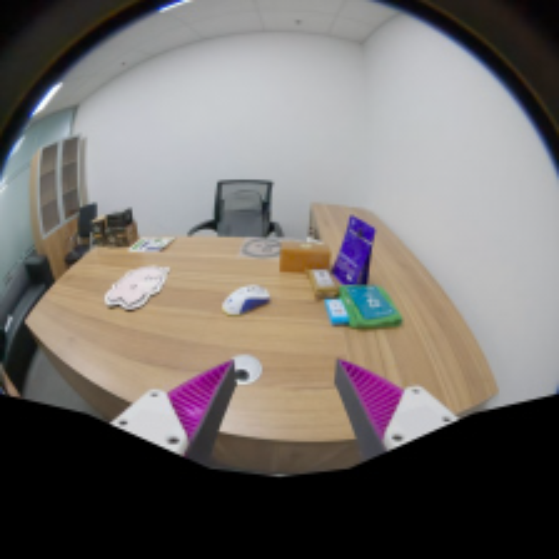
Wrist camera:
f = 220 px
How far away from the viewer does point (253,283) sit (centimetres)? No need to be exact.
62 centimetres

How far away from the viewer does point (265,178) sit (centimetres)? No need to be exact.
177 centimetres

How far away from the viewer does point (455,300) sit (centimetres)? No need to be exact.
59 centimetres

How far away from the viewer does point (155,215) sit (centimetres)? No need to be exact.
198 centimetres

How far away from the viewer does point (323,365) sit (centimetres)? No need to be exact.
39 centimetres

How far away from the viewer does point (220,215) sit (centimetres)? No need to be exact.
142 centimetres

